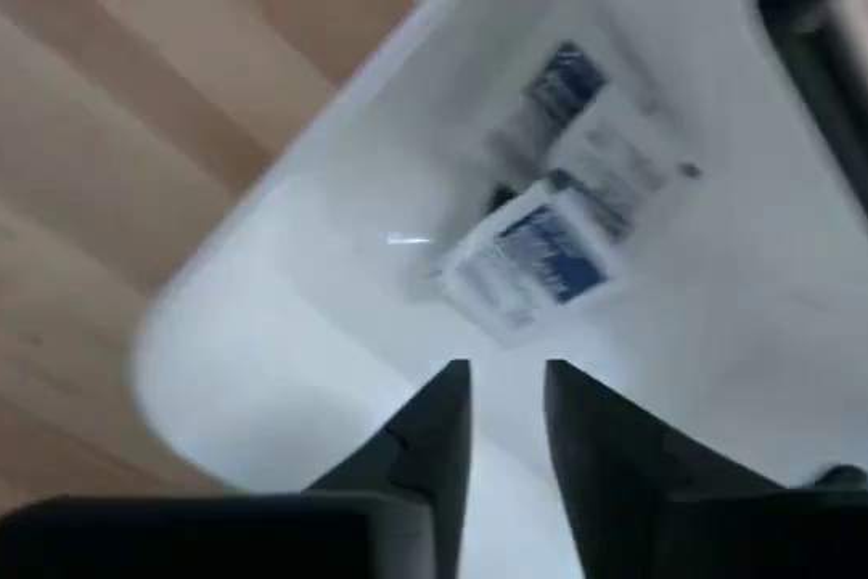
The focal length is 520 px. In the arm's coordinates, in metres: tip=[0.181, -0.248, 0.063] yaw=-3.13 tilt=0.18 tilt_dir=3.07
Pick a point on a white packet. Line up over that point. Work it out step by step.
White packet: pixel (528, 267)
Spot straight below the gripper: (462, 273)
Offset right in the image ≈ 0.022 m
Offset up in the image ≈ 0.002 m
Image right, in the arm's axes = (cos(yaw), sin(yaw)) = (cos(-3.13), sin(-3.13)) = (-1.000, -0.012)
Image up, in the arm's axes = (-sin(yaw), cos(yaw)) = (0.012, -1.000)
Move = offset right × image right + offset up × image up = 0.022 × (-1.000, -0.012) + 0.002 × (0.012, -1.000) = (-0.022, -0.002) m
New position = tip + move = (0.181, -0.248) + (-0.022, -0.002) = (0.159, -0.250) m
Length of the move = √((-0.022)² + (-0.002)²) = 0.022 m
Lined up before the move (within 0.02 m)? 0.022 ≥ 0.02, so no
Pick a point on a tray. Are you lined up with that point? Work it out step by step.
Tray: pixel (262, 386)
Spot straight below the gripper: (462, 273)
Offset right in the image ≈ -0.071 m
Offset up in the image ≈ -0.043 m
Image right, in the arm's axes = (cos(yaw), sin(yaw)) = (cos(-3.13), sin(-3.13)) = (-1.000, -0.012)
Image up, in the arm's axes = (-sin(yaw), cos(yaw)) = (0.012, -1.000)
Move = offset right × image right + offset up × image up = -0.071 × (-1.000, -0.012) + (-0.043) × (0.012, -1.000) = (0.070, 0.044) m
New position = tip + move = (0.181, -0.248) + (0.070, 0.044) = (0.251, -0.204) m
Length of the move = √(0.070² + 0.044²) = 0.083 m
Lined up (within 0.02 m)? 0.083 ≥ 0.02, so no
